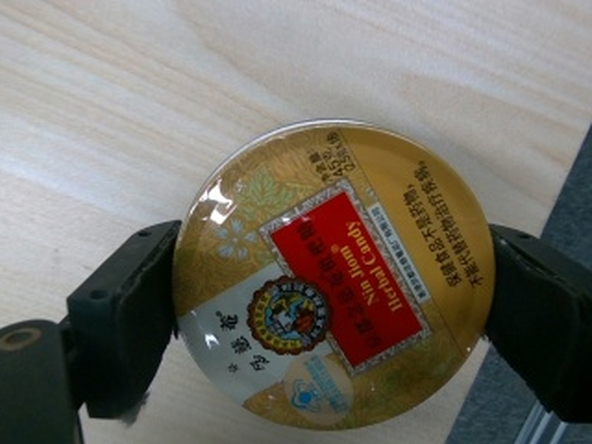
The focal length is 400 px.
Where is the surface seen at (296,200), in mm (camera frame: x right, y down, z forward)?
(0, -4, 72)

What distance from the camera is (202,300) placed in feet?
0.24

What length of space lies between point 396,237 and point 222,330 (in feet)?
0.12

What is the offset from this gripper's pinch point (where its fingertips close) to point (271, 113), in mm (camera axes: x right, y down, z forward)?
(-15, -37, 2)

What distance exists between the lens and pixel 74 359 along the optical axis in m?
0.06

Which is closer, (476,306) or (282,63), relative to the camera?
(476,306)

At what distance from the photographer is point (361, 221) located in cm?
7.3

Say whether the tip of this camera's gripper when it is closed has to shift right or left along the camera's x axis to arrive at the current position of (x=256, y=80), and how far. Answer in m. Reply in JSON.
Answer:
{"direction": "left", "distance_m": 0.019}

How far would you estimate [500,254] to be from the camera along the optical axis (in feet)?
0.27

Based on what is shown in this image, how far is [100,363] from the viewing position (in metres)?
0.06

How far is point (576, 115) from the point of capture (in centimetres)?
12.0

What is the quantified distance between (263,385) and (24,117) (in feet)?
0.32

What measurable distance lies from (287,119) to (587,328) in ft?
0.28

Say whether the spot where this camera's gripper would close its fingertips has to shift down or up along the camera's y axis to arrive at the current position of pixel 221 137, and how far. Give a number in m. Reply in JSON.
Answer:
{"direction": "up", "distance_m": 0.031}

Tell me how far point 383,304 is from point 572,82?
97 mm

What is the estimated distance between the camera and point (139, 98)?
112mm

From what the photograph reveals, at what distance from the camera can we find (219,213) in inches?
2.82

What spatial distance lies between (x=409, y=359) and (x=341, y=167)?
0.131 feet

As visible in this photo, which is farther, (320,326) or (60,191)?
(60,191)

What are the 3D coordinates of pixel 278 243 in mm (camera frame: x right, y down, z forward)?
(-3, 4, 73)

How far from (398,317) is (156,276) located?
1.83 inches

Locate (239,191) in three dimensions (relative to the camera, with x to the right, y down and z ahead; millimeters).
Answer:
(-10, -5, 71)

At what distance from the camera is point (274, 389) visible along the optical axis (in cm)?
7.8

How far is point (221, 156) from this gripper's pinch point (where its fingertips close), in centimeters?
3.9

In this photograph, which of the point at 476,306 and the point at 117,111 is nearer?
the point at 476,306
